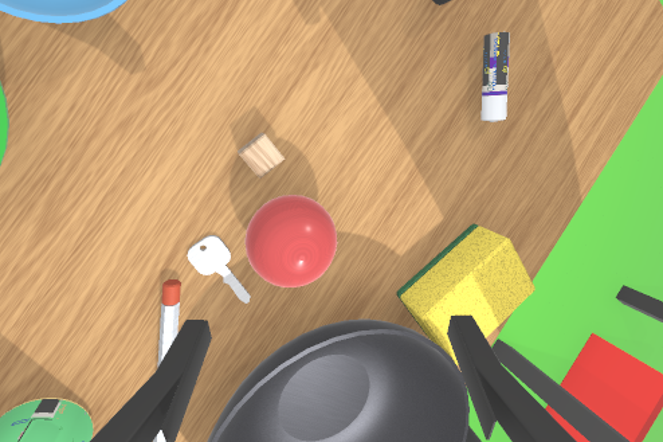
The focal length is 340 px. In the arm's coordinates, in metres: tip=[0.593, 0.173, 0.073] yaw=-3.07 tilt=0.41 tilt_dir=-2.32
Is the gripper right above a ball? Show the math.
Ball: pixel (290, 241)
Spot straight below the gripper: (292, 253)
Gap right in the image ≈ -0.001 m
Gap up in the image ≈ 0.006 m
Image right, in the arm's axes = (cos(yaw), sin(yaw)) = (cos(-3.07), sin(-3.07)) = (-0.997, -0.072)
Image up, in the arm's axes = (-sin(yaw), cos(yaw)) = (0.072, -0.997)
Move = gap right · image right + gap up · image up = -0.001 · (-0.997, -0.072) + 0.006 · (0.072, -0.997) = (0.001, -0.006) m
Goal = tip + move = (0.593, 0.173) + (0.001, -0.006) = (0.594, 0.167) m
Distance to move = √(0.001² + (-0.006)²) = 0.006 m
Lined up (within 0.02 m)? 0.006 < 0.02, so yes
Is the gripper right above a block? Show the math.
Block: pixel (261, 155)
Spot straight below the gripper: (292, 253)
Gap right in the image ≈ -0.011 m
Gap up in the image ≈ 0.050 m
Image right, in the arm's axes = (cos(yaw), sin(yaw)) = (cos(-3.07), sin(-3.07)) = (-0.997, -0.072)
Image up, in the arm's axes = (-sin(yaw), cos(yaw)) = (0.072, -0.997)
Move = gap right · image right + gap up · image up = -0.011 · (-0.997, -0.072) + 0.050 · (0.072, -0.997) = (0.015, -0.049) m
Goal = tip + move = (0.593, 0.173) + (0.015, -0.049) = (0.608, 0.124) m
Distance to move = √(0.015² + (-0.049)²) = 0.051 m
Lined up (within 0.02 m)? 0.051 ≥ 0.02, so no
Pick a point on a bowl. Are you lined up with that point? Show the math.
Bowl: pixel (341, 418)
Spot straight below the gripper: (292, 253)
Gap right in the image ≈ 0.046 m
Gap up in the image ≈ -0.173 m
Image right, in the arm's axes = (cos(yaw), sin(yaw)) = (cos(-3.07), sin(-3.07)) = (-0.997, -0.072)
Image up, in the arm's axes = (-sin(yaw), cos(yaw)) = (0.072, -0.997)
Move = gap right · image right + gap up · image up = 0.046 · (-0.997, -0.072) + (-0.173) · (0.072, -0.997) = (-0.058, 0.169) m
Goal = tip + move = (0.593, 0.173) + (-0.058, 0.169) = (0.535, 0.342) m
Distance to move = √((-0.058)² + 0.169²) = 0.179 m
Lined up (within 0.02 m)? 0.179 ≥ 0.02, so no
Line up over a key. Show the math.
Key: pixel (216, 262)
Spot straight below the gripper: (292, 253)
Gap right in the image ≈ -0.042 m
Gap up in the image ≈ -0.022 m
Image right, in the arm's axes = (cos(yaw), sin(yaw)) = (cos(-3.07), sin(-3.07)) = (-0.997, -0.072)
Image up, in the arm's axes = (-sin(yaw), cos(yaw)) = (0.072, -0.997)
Move = gap right · image right + gap up · image up = -0.042 · (-0.997, -0.072) + (-0.022) · (0.072, -0.997) = (0.040, 0.025) m
Goal = tip + move = (0.593, 0.173) + (0.040, 0.025) = (0.633, 0.198) m
Distance to move = √(0.040² + 0.025²) = 0.047 m
Lined up before moving (within 0.02 m)? 0.047 ≥ 0.02, so no
